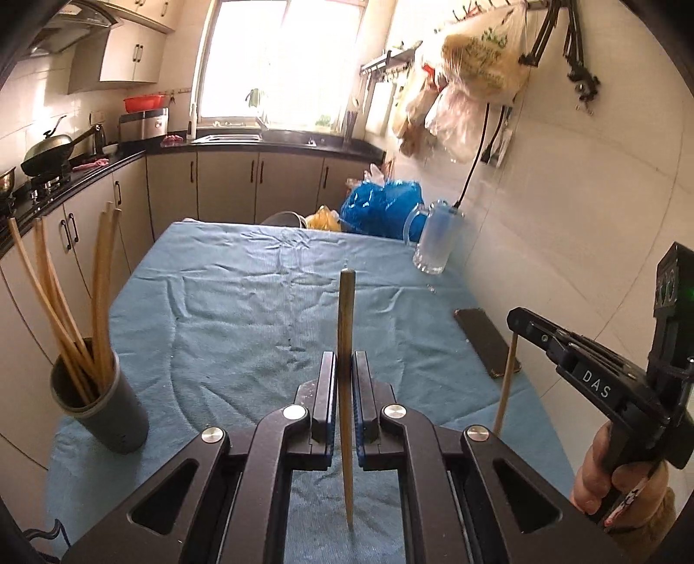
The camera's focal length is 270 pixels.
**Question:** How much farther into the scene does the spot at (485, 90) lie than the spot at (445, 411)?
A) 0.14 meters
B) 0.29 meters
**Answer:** A

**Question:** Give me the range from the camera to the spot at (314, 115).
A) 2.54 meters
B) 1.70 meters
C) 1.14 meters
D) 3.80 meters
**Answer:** B

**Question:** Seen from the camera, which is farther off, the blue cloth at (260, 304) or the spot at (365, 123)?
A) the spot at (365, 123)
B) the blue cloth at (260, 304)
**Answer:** A

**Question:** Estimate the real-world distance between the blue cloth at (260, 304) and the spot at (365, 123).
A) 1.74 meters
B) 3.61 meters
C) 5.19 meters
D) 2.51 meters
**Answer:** A

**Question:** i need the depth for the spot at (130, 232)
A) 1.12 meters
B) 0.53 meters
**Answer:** A

